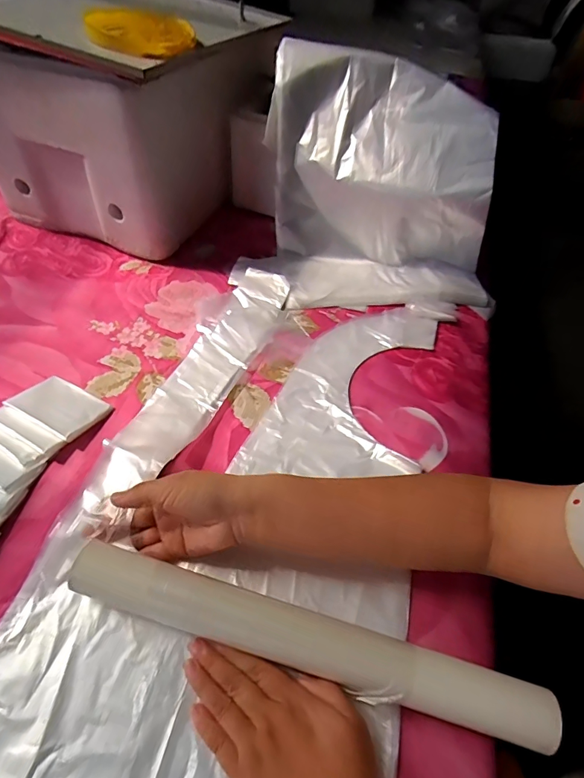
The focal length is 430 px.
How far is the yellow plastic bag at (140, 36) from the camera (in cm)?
51.4
